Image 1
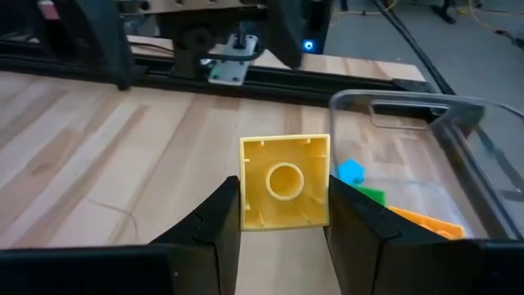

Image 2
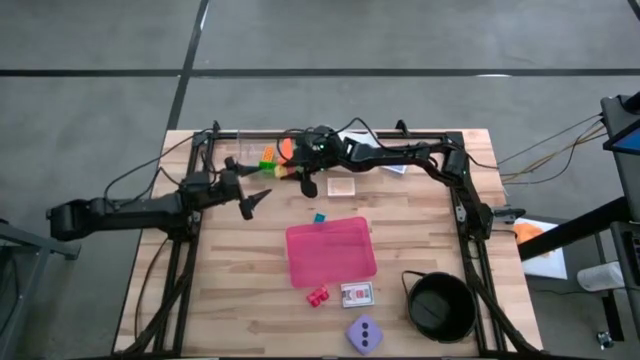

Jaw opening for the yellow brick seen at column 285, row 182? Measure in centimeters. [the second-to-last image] 3.0cm
